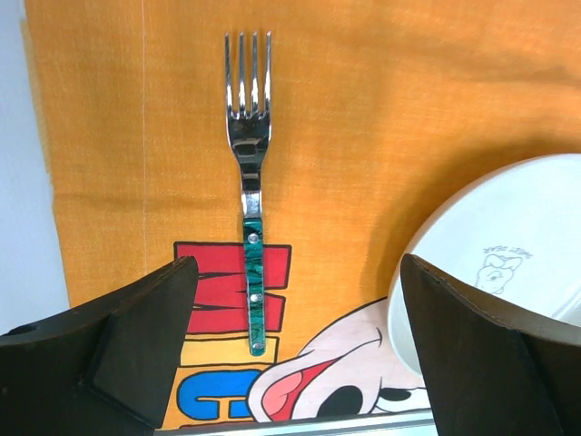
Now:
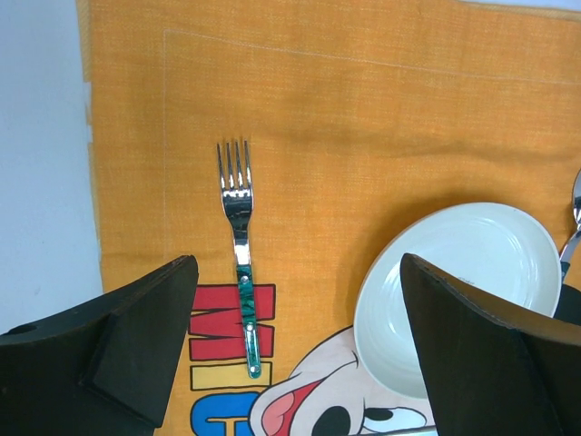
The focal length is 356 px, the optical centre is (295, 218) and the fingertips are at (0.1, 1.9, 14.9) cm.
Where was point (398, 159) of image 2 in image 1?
[480, 84]
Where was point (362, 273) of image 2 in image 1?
[403, 238]
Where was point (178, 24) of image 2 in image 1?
out of view
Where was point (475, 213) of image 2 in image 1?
[559, 170]
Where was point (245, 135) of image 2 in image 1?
[268, 28]
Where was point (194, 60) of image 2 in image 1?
out of view
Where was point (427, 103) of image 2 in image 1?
[531, 2]
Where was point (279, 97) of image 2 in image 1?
out of view
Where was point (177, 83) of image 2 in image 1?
out of view
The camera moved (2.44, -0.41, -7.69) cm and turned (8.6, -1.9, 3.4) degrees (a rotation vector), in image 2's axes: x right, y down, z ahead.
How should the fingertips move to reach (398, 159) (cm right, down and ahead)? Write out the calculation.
In image 1: (480, 84)
Lens distortion: small
Corrected for the turn = (480, 84) rotated by (-8.6, 1.9, -3.4) degrees = (480, 130)
Parallax in x = 480 − 398 = 82 px
Pixels from centre = 480 − 295 = 185 px
Depth = (focal length × move right − pixels from centre × move ahead) ÷ parallax = (356 × 2.44 − 185 × (-7.69)) ÷ 82 = (868.64 − (-1422.65)) ÷ 82 = 2291.29 ÷ 82 = 27.9 cm
Right of the camera = (x − centre x) × depth ÷ focal length = (398 − 295) × 27.9 ÷ 356 = 8.1 cm
Down from the camera = (y − centre y) × depth ÷ focal length = (159 − 218) × 27.9 ÷ 356 = -4.6 cm
Offset = (right, down, depth) − fingertips = (8.1, -4.6, 27.9) − (0.1, 1.9, 14.9) = (8.0, -6.5, 13.0) cm
Would closing now pinch that exact spot? no
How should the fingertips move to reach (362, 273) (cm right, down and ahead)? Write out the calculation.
In image 1: (403, 238)
Lens distortion: small
Corrected for the turn = (403, 238) rotated by (-8.6, 1.9, -3.4) degrees = (421, 286)
Parallax in x = 421 − 362 = 59 px
Pixels from centre = 421 − 295 = 126 px
Depth = (focal length × move right − pixels from centre × move ahead) ÷ parallax = (356 × 2.44 − 126 × (-7.69)) ÷ 59 = (868.64 − (-968.94)) ÷ 59 = 1837.58 ÷ 59 = 31.1 cm
Right of the camera = (x − centre x) × depth ÷ focal length = (362 − 295) × 31.1 ÷ 356 = 5.9 cm
Down from the camera = (y − centre y) × depth ÷ focal length = (273 − 218) × 31.1 ÷ 356 = 4.8 cm
Offset = (right, down, depth) − fingertips = (5.9, 4.8, 31.1) − (0.1, 1.9, 14.9) = (5.8, 2.9, 16.2) cm
Would closing now pinch that exact spot? no
